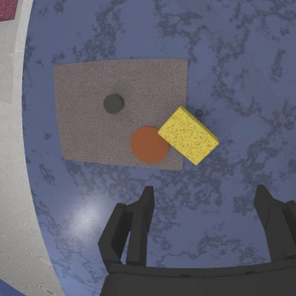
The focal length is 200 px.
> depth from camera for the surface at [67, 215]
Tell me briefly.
651 millimeters or so.
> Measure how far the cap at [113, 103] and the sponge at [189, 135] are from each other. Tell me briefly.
Roughly 178 millimeters.
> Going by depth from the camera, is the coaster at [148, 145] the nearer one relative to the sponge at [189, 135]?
nope
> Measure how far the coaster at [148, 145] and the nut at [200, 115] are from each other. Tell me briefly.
Approximately 138 millimeters.
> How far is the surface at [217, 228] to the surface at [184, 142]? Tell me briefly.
Somewhere around 297 millimeters.
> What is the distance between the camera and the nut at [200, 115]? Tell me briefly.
Approximately 421 millimeters.
